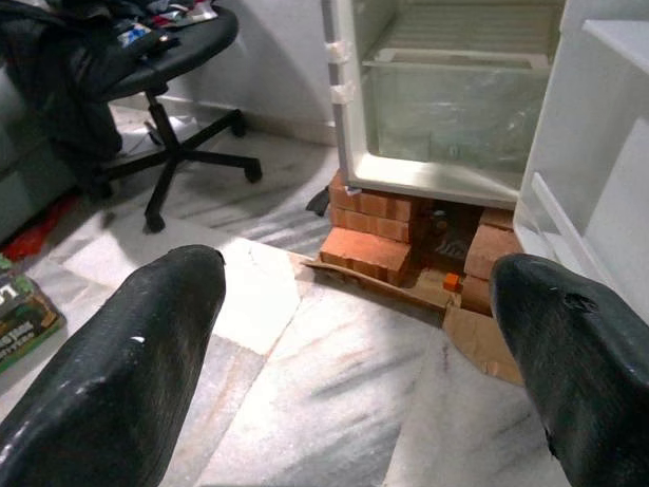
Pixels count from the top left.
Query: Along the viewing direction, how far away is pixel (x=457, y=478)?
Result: Looks like 71cm.
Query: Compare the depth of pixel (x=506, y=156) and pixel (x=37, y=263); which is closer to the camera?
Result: Pixel (x=506, y=156) is closer.
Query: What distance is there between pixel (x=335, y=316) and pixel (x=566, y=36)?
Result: I'd say 67cm.
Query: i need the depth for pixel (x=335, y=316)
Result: 96cm.
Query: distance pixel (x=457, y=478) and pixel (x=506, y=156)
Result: roughly 61cm
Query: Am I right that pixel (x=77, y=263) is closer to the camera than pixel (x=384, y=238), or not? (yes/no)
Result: no
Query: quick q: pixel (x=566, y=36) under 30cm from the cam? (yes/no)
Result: no
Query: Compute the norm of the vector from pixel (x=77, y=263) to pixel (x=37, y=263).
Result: They're about 13cm apart.
